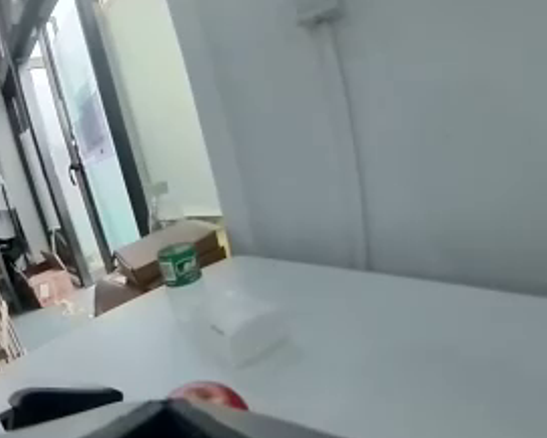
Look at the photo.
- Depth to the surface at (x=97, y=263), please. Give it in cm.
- approx. 266.6 cm
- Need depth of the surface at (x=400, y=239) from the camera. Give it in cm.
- approx. 59.5 cm
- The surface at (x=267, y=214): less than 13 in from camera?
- no
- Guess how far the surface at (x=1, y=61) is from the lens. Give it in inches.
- approx. 95.2 in
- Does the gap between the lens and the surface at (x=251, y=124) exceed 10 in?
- yes
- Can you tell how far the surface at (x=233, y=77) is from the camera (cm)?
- approx. 69.4 cm
